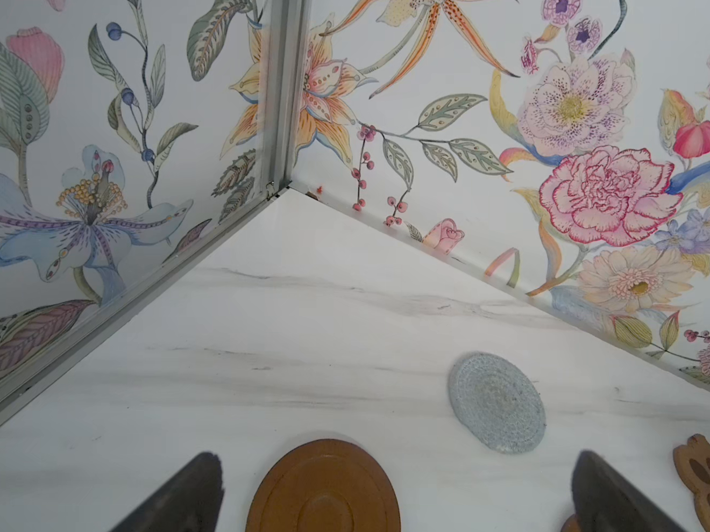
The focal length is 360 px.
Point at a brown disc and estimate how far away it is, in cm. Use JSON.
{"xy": [325, 526], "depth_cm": 25.8}
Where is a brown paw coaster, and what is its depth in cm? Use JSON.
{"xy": [705, 466], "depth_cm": 40.2}
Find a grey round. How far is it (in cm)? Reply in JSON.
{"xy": [494, 396], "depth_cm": 38.5}
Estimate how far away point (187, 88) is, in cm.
36.7
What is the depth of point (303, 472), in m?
0.275
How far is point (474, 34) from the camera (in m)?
0.416
